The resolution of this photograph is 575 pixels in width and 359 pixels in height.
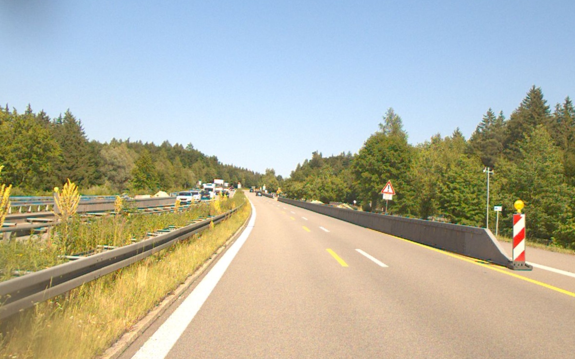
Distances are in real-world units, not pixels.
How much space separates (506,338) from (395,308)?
2445 millimetres

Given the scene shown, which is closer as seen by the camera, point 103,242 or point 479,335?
point 479,335

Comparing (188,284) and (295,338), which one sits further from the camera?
(188,284)

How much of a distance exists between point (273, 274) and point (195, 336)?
7122mm

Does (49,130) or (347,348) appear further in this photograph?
(49,130)

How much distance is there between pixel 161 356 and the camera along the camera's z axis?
7.57m

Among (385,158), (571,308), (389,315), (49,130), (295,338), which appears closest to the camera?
(295,338)

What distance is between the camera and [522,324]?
9532mm

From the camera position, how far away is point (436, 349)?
26.4 ft

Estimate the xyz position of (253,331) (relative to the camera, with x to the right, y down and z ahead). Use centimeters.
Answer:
(-40, 168, 902)

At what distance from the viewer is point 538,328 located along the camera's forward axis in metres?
9.20

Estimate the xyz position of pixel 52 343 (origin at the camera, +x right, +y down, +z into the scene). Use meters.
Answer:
(-2.05, 1.36, 6.84)

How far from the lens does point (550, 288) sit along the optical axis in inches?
525

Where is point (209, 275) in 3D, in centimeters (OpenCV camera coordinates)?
(-152, 180, 1543)

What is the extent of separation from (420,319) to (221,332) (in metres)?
2.64

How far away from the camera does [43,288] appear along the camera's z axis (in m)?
7.62

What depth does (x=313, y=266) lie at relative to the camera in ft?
57.1

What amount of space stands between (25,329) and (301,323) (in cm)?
360

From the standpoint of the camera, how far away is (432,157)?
57949 millimetres

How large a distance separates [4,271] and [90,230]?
17.0 ft

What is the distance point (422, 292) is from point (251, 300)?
286 cm

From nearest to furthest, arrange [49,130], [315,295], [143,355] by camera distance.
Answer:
1. [143,355]
2. [315,295]
3. [49,130]

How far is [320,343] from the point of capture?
324 inches
